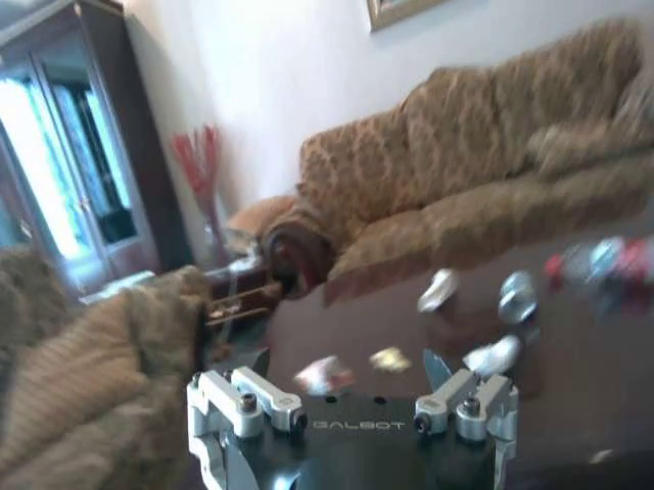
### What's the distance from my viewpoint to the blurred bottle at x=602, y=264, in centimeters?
68 cm

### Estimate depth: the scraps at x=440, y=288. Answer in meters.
0.81 m

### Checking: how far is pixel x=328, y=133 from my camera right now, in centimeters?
223 cm

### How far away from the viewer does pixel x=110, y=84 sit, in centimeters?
230 cm

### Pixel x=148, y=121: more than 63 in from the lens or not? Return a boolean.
true

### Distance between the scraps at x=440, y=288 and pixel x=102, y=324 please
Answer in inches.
48 in

